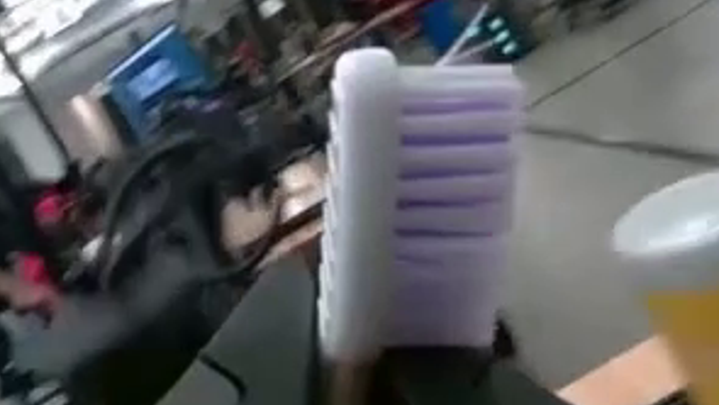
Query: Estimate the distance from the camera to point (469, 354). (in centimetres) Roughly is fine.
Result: Approximately 8 cm.
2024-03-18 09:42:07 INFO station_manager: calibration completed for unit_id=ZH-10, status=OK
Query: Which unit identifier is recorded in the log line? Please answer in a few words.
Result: Unit ZH-10
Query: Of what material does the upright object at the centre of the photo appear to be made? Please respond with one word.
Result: Plastic
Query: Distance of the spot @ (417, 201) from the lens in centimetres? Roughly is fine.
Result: Approximately 8 cm.
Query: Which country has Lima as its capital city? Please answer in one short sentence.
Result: Lima is the capital city of Peru.
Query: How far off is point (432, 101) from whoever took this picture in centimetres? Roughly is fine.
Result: Approximately 8 cm.
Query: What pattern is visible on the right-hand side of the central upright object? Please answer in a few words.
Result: Horizontal pale and purple bands
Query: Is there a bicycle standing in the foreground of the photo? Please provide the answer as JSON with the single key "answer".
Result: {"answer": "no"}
